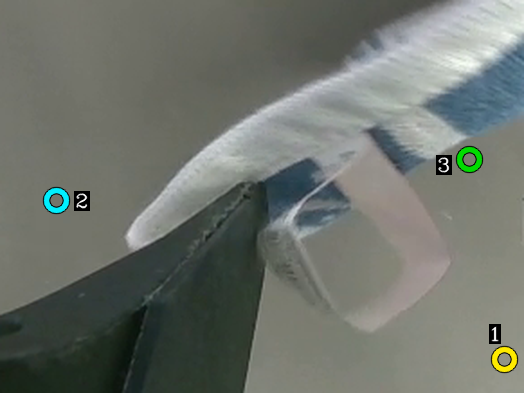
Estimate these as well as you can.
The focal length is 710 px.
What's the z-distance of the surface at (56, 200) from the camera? Approx. 22.4 centimeters
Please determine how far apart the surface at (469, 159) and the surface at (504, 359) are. Approx. 7.3 centimeters
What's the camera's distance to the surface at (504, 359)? Approx. 24.9 centimeters
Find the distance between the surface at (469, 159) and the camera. Approx. 25.7 centimeters
